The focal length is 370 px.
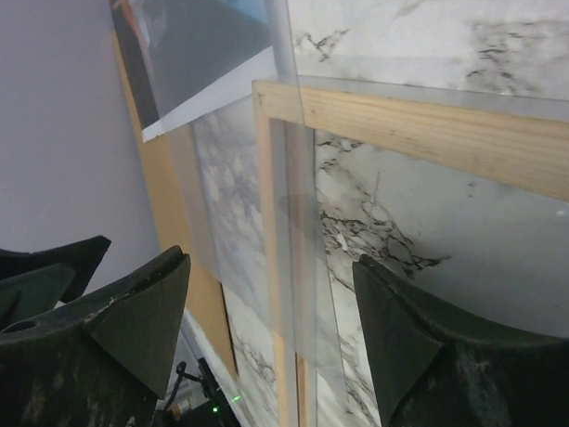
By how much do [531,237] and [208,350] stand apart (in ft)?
1.739

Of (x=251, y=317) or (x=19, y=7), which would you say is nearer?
(x=251, y=317)

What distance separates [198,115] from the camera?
0.956ft

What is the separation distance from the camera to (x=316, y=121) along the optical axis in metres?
0.132

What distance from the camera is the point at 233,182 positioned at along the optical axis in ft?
0.895

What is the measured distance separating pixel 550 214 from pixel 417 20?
0.068 metres

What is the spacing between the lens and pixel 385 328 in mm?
94

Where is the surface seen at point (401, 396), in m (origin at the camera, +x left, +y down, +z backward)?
(-0.026, 0.041, -0.082)

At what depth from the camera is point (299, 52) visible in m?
0.163

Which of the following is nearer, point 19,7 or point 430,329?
point 430,329

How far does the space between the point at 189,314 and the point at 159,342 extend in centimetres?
54.1

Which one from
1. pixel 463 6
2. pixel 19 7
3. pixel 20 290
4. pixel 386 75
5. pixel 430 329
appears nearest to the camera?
pixel 430 329

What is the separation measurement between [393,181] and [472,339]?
0.083 metres

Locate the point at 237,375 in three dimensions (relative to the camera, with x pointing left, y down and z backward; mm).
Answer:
(56, 192, -431)

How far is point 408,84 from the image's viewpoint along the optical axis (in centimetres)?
11.8

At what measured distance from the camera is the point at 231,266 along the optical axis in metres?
0.334

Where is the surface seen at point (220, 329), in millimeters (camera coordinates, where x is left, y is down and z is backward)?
(75, 135, -425)

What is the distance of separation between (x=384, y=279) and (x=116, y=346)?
2.88 inches

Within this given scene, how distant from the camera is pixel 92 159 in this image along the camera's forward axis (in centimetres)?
57.2

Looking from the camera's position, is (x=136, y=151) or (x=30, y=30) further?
(x=136, y=151)

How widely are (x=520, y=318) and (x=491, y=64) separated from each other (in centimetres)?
7.3

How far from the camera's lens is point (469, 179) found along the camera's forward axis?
109 millimetres

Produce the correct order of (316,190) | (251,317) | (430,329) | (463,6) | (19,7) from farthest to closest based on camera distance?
(19,7) > (251,317) > (316,190) > (463,6) > (430,329)
